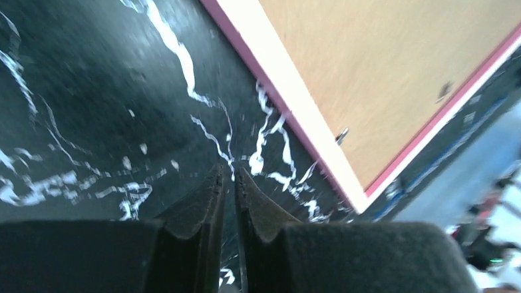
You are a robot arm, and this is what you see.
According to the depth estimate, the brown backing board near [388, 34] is 204 mm from the camera.
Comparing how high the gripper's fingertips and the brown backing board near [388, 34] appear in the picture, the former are lower.
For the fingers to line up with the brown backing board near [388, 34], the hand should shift 113 mm to the right.
